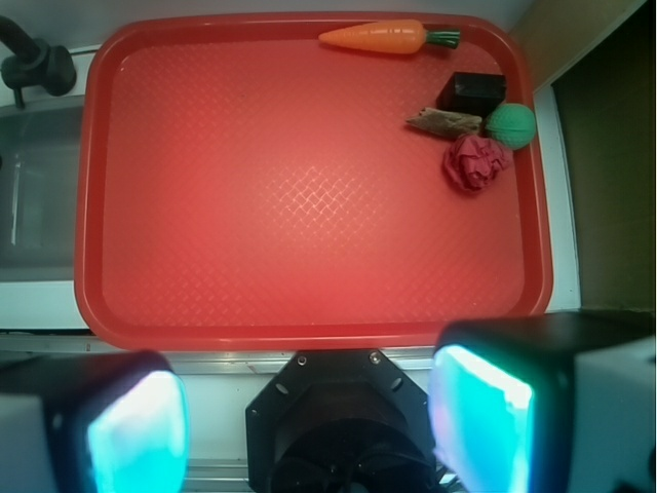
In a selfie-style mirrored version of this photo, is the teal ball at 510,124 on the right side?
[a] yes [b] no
b
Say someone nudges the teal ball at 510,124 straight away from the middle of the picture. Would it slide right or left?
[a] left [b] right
b
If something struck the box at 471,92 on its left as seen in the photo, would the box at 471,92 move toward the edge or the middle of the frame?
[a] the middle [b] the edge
b
